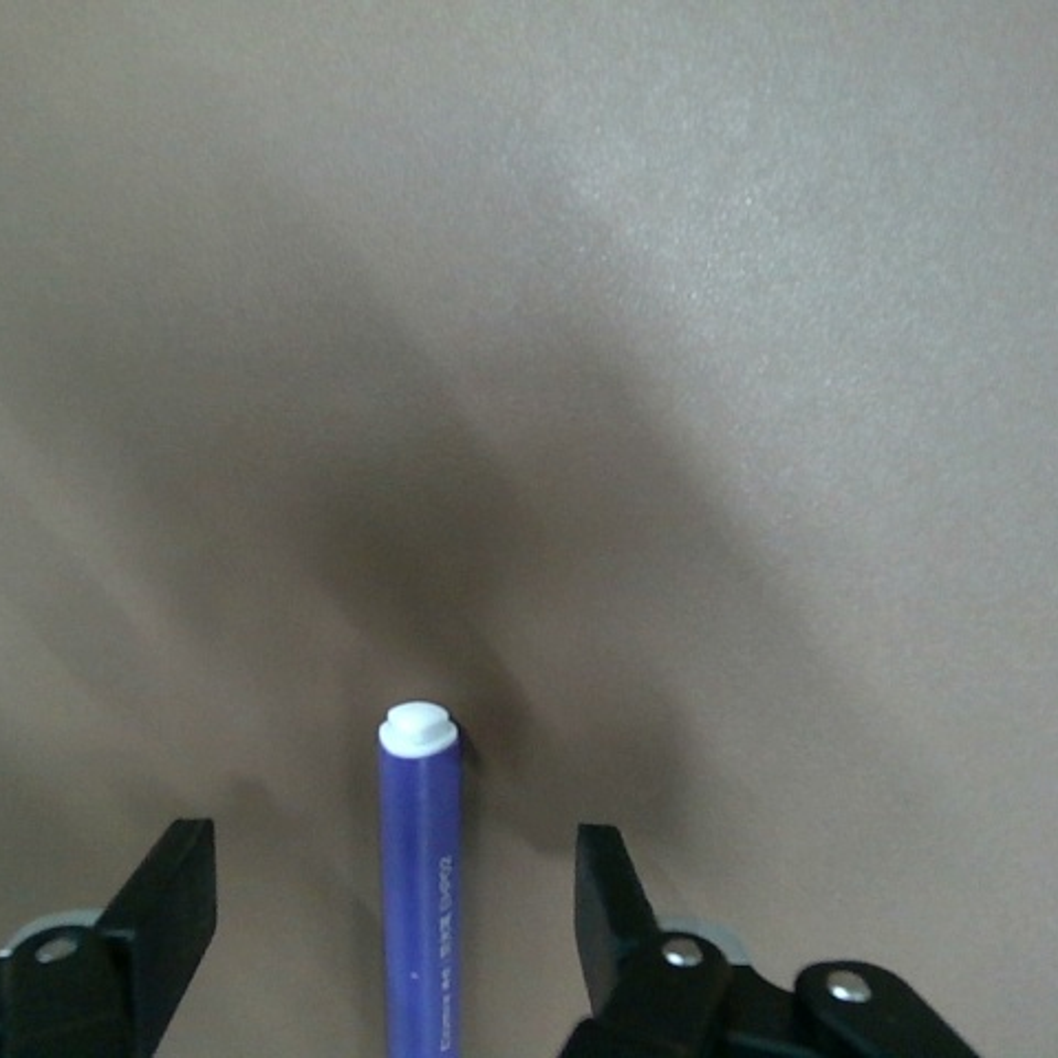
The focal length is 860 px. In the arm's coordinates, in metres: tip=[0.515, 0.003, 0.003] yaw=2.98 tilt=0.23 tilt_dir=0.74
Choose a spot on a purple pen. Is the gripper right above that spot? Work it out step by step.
Purple pen: at (419, 739)
Going straight down, the gripper lands at: (394, 859)
Offset right in the image ≈ 0.005 m
Offset up in the image ≈ 0.024 m
Image right, in the arm's axes = (cos(yaw), sin(yaw)) = (cos(2.98), sin(2.98)) = (-0.987, 0.161)
Image up, in the arm's axes = (-sin(yaw), cos(yaw)) = (-0.161, -0.987)
Move = offset right × image right + offset up × image up = 0.005 × (-0.987, 0.161) + 0.024 × (-0.161, -0.987) = (-0.009, -0.023) m
New position = tip + move = (0.515, 0.003) + (-0.009, -0.023) = (0.506, -0.020) m
Distance to move = √((-0.009)² + (-0.023)²) = 0.025 m
Lined up (within 0.02 m)? 0.025 ≥ 0.02, so no
